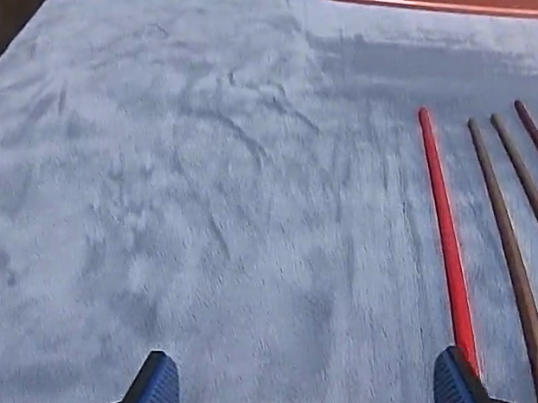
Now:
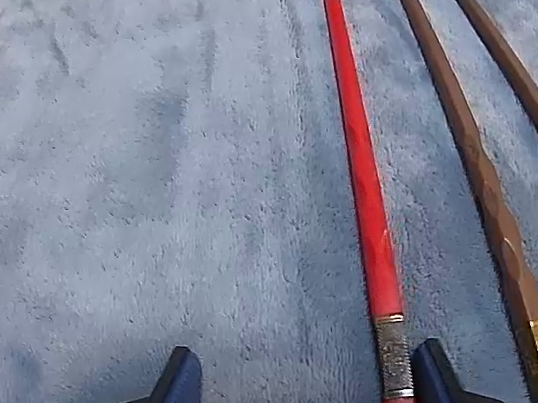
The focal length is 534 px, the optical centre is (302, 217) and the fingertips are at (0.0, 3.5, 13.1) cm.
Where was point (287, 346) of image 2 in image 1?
out of view
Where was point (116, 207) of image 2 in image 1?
[281, 387]
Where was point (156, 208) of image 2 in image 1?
[314, 393]
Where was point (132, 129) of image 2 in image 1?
[290, 322]
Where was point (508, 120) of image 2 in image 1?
out of view
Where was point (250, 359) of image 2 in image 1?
out of view
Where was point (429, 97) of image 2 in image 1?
[512, 315]
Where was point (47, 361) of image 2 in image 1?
out of view
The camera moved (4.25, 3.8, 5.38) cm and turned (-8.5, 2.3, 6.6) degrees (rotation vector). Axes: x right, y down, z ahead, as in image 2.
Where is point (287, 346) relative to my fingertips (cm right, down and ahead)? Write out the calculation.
Same point in image 1: out of view, so can't triangulate
Estimated depth ≈ 12.3 cm
Right of the camera = (x - centre x) × depth / focal length = (287 - 302) × 12.3 / 534 = -0.3 cm
Down from the camera = (y - centre y) × depth / focal length = (346 - 217) × 12.3 / 534 = 3.0 cm
From the fingertips = (right, down, depth) - fingertips = (-0.3, 3.0, 12.3) - (0.0, 3.5, 13.1) = (-0.3, -0.5, -0.8) cm
Between the fingers? yes
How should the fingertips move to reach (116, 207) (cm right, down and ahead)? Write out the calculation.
Same point in image 1: (281, 387)
Lens distortion: small
Corrected for the turn = (281, 387) rotated by (8.5, -2.3, -6.6) degrees = (275, 306)
Shift in x = 275 - 116 = 159 px
Pixels from centre = 275 - 302 = -27 px
Depth = (focal length × move right - pixels from centre × move ahead) / shift = (534 × 4.25 - (-27) × 5.38) / 159 = (2269.5 - (-145.26)) / 159 = 2414.76 / 159 = 15.2 cm
Right of the camera ≈ -5.6 cm
Down from the camera ≈ -0.3 cm
From the fingertips = (right, down, depth) - fingertips = (-5.6, -0.3, 15.2) - (0.0, 3.5, 13.1) = (-5.6, -3.8, 2.1) cm
Between the fingers? no
